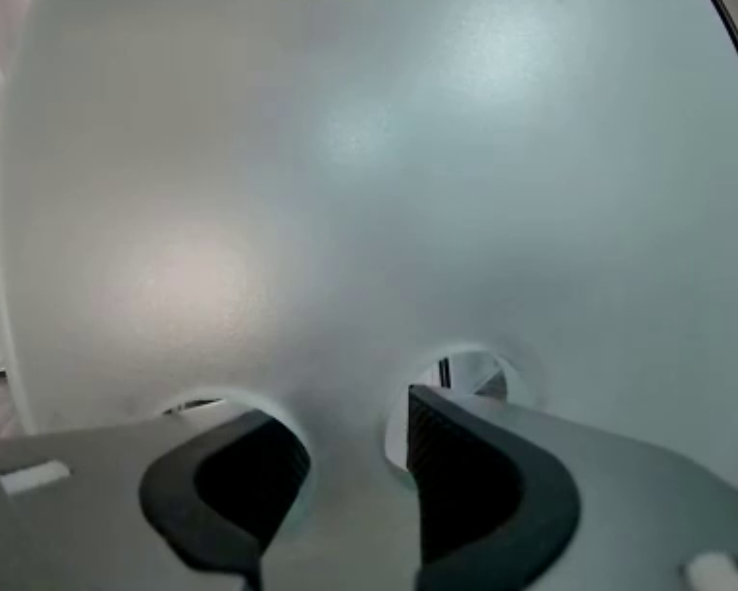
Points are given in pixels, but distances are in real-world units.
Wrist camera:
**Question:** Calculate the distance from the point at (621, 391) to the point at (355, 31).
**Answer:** 22.8cm

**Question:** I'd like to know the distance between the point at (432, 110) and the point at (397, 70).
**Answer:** 2.7cm

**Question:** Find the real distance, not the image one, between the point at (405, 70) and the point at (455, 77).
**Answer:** 2.5cm

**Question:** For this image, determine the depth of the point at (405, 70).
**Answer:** 11.3cm

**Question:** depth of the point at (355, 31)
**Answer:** 10.7cm

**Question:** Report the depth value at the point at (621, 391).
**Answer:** 12.2cm

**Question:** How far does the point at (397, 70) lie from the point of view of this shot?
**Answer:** 11.2cm

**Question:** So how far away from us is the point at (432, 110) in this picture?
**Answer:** 11.6cm

